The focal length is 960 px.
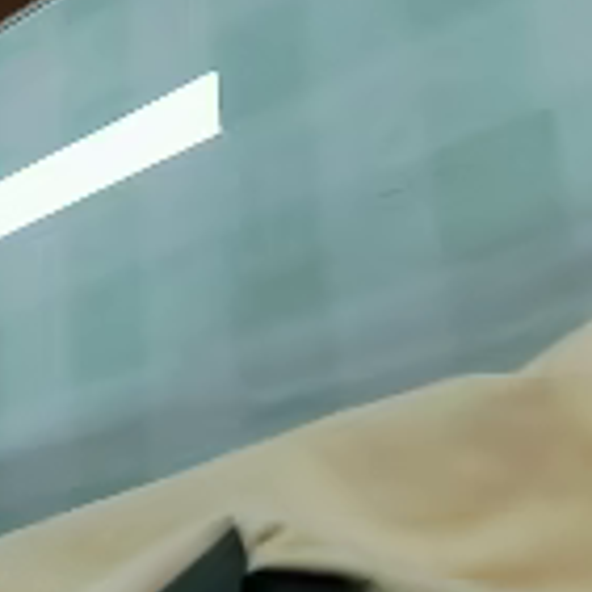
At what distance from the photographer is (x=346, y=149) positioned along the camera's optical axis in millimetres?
338

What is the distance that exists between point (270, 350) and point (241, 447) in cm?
3.5

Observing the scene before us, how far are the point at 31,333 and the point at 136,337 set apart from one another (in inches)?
2.37

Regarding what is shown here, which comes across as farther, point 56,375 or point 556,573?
point 56,375

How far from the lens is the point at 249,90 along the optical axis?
0.37m

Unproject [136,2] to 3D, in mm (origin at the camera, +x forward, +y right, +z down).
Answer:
(409, -67, -123)

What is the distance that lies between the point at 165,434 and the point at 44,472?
0.07 metres

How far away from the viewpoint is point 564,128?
11.70 inches

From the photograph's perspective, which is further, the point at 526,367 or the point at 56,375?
the point at 56,375

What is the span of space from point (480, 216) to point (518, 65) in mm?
48

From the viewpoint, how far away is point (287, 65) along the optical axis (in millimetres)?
359

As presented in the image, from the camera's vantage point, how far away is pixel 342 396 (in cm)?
31.7

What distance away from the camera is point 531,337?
0.29 meters

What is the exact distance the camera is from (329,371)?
12.67 inches

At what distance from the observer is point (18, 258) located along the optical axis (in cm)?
41.8

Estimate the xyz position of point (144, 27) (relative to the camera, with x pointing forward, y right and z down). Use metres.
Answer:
(0.404, -0.063, -0.111)

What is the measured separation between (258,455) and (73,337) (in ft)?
0.38

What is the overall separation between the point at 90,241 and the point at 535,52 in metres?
0.19

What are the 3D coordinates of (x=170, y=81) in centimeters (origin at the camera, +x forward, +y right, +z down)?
(39.0, -5.1, -8.6)

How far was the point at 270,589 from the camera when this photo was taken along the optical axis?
0.16 metres
